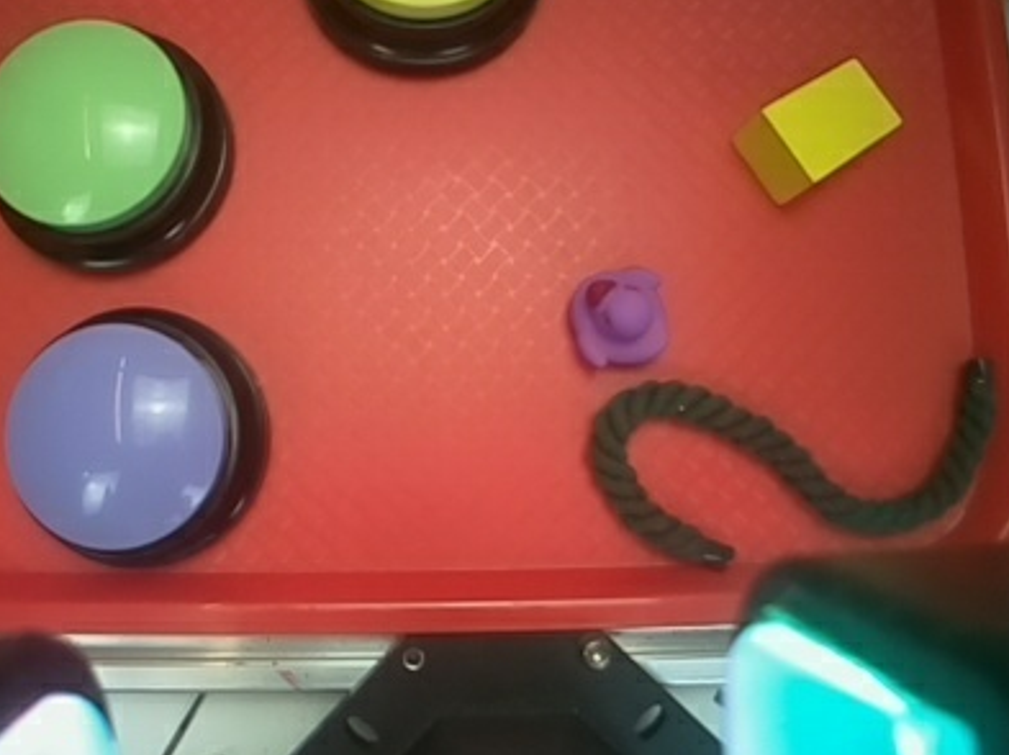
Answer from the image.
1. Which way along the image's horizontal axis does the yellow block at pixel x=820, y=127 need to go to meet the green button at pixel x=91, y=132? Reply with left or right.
left
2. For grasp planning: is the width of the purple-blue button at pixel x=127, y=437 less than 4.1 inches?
yes
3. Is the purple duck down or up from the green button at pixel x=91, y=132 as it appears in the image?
down
